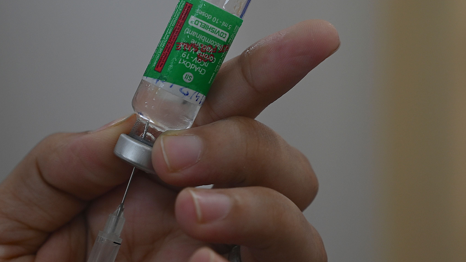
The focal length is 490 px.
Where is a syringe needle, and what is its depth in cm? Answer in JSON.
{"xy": [127, 188], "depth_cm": 14.1}
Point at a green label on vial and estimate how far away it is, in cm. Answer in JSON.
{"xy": [192, 48], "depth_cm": 12.9}
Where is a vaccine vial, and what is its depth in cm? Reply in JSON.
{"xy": [185, 60], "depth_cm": 13.0}
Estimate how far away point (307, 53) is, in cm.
13.4
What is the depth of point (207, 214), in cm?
11.9
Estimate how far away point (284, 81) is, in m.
0.14
